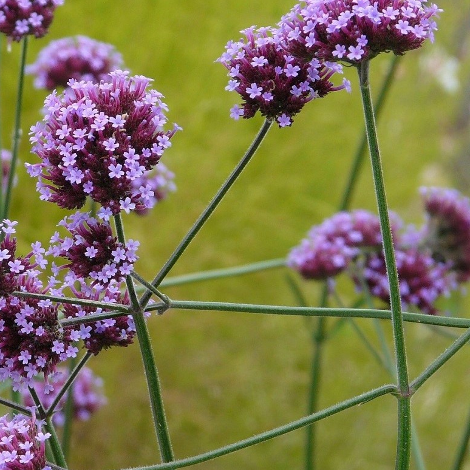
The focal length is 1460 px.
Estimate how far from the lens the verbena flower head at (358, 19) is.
26.3 cm from the camera.
